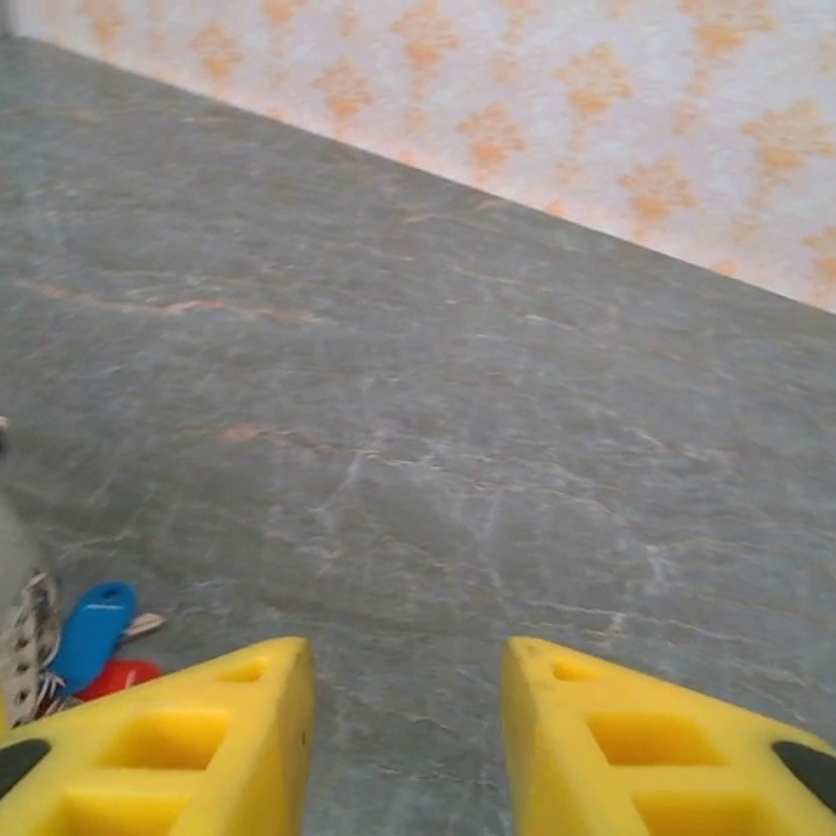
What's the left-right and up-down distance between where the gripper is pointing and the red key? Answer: Shift it 10.4 cm left and 11.5 cm down.
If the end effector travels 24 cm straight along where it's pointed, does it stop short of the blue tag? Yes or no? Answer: No.
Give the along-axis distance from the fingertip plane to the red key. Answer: 10.7 cm or so.
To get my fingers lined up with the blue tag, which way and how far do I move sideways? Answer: 11.4 cm left, roughly.
